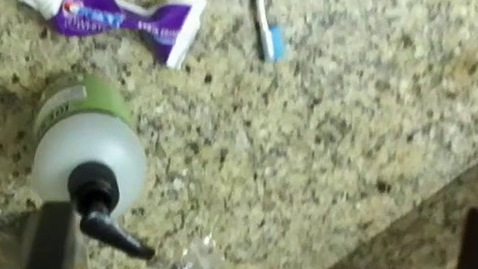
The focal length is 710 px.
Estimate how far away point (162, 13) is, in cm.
47.2
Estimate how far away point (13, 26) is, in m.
0.49
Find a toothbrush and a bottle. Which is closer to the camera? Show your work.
Toothbrush: at (273, 50), depth: about 51.2 cm
Bottle: at (88, 168), depth: about 38.7 cm
Comparison: 38.7 < 51.2
Closer to the camera: bottle
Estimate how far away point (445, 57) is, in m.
0.54
